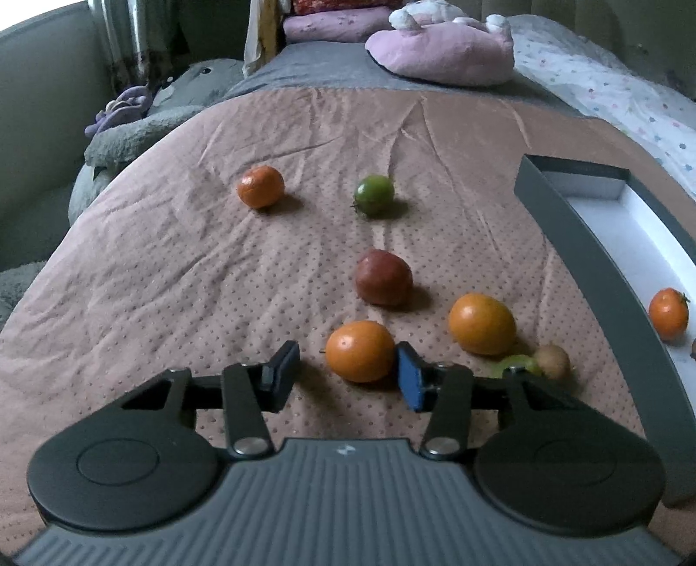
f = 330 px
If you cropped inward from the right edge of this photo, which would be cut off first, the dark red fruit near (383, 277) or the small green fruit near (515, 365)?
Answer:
the small green fruit
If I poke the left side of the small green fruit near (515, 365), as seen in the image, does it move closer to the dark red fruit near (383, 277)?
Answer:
no
